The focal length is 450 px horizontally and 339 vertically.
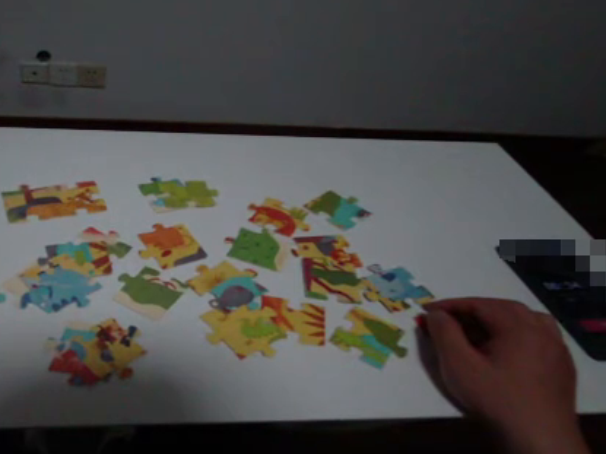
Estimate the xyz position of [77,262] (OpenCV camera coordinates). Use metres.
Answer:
(-0.202, 0.044, 0.377)

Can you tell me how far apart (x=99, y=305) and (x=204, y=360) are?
10.7 cm

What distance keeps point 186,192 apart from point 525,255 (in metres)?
0.37

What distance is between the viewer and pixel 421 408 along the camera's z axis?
421 mm

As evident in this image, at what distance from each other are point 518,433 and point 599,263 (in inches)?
11.25

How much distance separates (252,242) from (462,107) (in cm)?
152.8

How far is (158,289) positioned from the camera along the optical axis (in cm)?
39.5

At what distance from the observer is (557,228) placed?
0.67 meters

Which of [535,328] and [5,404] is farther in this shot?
[535,328]

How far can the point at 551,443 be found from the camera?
0.39 metres

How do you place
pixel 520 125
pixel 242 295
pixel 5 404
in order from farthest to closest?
1. pixel 520 125
2. pixel 242 295
3. pixel 5 404

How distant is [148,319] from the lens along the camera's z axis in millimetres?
369

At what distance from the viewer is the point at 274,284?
17.61 inches

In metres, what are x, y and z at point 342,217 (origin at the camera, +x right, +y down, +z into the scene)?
(0.036, -0.013, 0.557)

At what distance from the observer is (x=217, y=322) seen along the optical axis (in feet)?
1.29

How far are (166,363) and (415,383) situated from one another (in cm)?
20.9

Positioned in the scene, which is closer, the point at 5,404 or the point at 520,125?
the point at 5,404

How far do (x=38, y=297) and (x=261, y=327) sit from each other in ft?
0.66

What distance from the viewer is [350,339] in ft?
1.44

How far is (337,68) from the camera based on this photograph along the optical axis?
5.290 ft

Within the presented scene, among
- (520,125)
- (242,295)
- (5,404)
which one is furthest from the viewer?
(520,125)

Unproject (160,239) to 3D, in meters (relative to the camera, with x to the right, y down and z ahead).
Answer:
(-0.138, 0.017, 0.436)
